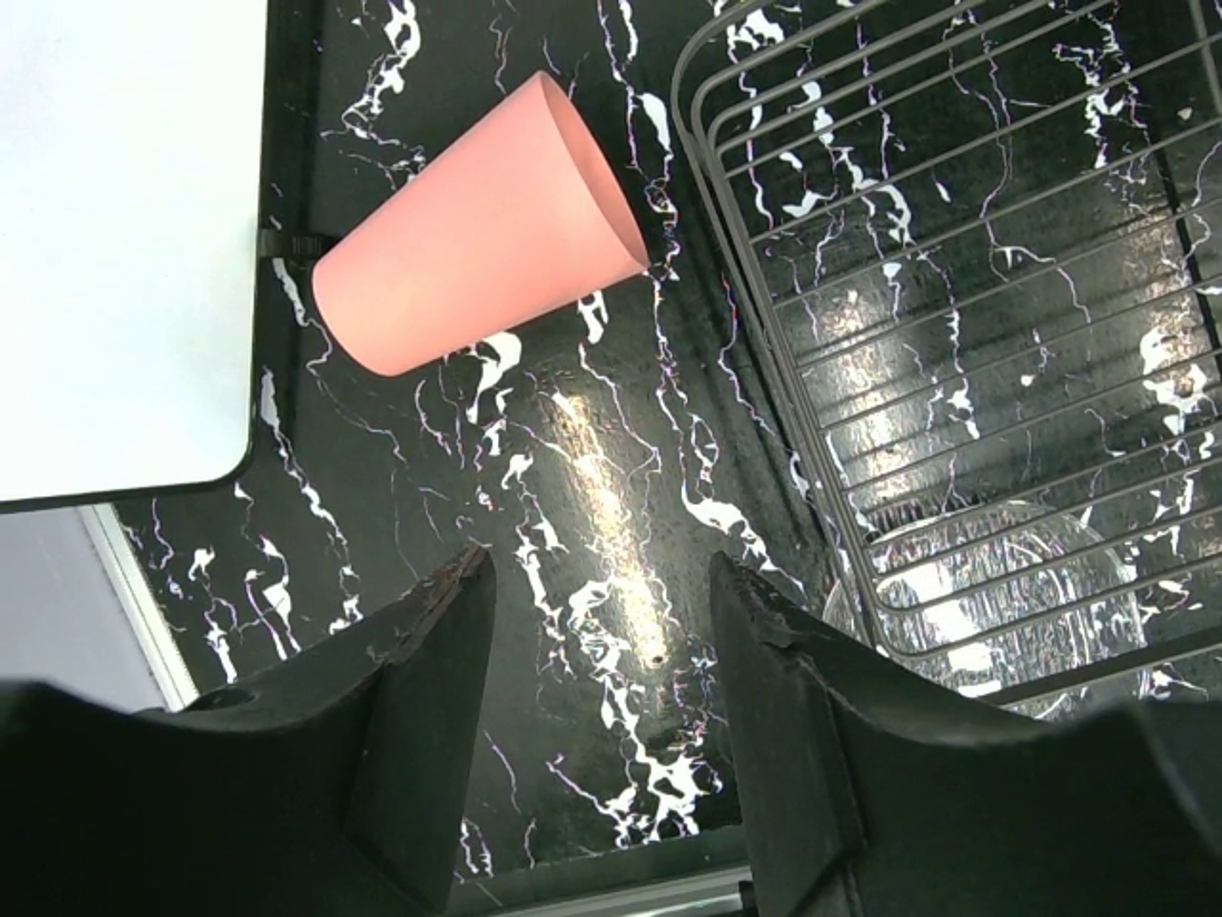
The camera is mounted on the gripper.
Please, the length of the pink plastic cup?
A: 5 cm
B: 3 cm
C: 8 cm
D: 14 cm
Answer: D
Estimate the pink plastic cup's real width, not how big it looks in the image.
A: 14 cm
B: 7 cm
C: 4 cm
D: 2 cm
Answer: B
Seen from the camera, which is farther off, the dish rack or the pink plastic cup?
A: the pink plastic cup
B: the dish rack
Answer: B
